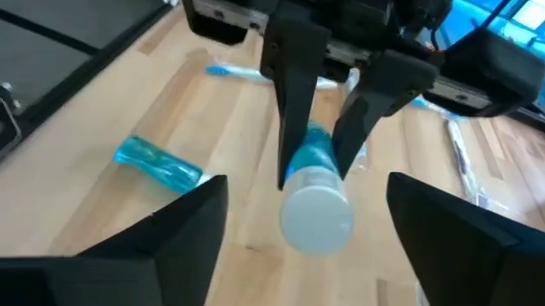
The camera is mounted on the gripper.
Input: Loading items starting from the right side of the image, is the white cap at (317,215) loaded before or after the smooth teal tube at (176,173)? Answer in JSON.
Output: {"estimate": "before"}
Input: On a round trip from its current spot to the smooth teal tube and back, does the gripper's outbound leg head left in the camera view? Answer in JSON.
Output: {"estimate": "yes"}
